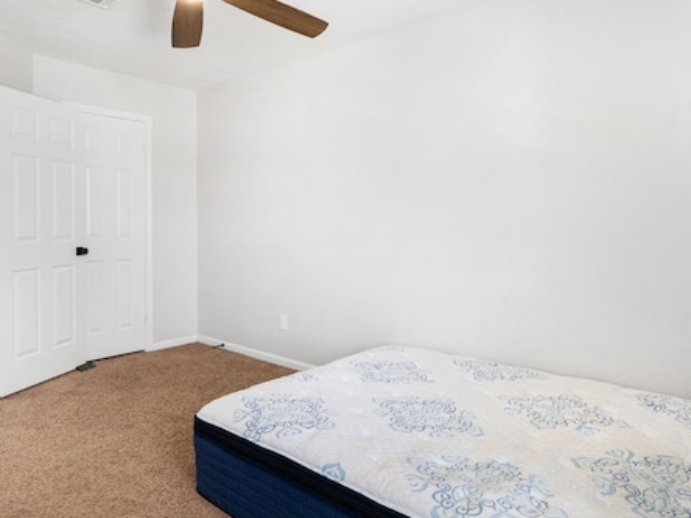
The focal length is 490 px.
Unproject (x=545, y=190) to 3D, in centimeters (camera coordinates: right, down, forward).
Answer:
(104, -36, 256)

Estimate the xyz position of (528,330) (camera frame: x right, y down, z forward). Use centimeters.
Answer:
(98, 38, 267)

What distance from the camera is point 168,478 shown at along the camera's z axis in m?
2.23

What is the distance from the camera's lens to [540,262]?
2.61m

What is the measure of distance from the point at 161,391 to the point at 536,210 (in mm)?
2632

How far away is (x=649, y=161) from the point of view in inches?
88.3

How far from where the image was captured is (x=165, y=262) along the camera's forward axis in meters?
4.45

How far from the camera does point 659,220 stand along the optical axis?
2.24 metres

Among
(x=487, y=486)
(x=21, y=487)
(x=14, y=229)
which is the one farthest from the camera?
(x=14, y=229)

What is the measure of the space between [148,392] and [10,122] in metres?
2.02

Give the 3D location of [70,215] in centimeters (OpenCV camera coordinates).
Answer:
(-209, -33, 369)

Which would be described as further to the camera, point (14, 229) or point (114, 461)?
point (14, 229)

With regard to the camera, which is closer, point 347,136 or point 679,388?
point 679,388

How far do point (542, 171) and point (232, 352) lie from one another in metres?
2.95

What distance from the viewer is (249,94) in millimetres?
4054

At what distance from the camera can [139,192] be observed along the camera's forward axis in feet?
14.0

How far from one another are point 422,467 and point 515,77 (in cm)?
207

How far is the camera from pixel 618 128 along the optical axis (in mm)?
2322

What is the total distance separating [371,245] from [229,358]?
1651mm

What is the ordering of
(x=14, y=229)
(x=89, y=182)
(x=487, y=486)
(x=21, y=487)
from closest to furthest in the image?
1. (x=487, y=486)
2. (x=21, y=487)
3. (x=14, y=229)
4. (x=89, y=182)

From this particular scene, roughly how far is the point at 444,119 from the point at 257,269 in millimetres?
2001

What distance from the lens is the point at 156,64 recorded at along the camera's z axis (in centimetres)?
379

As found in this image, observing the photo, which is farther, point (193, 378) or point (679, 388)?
point (193, 378)
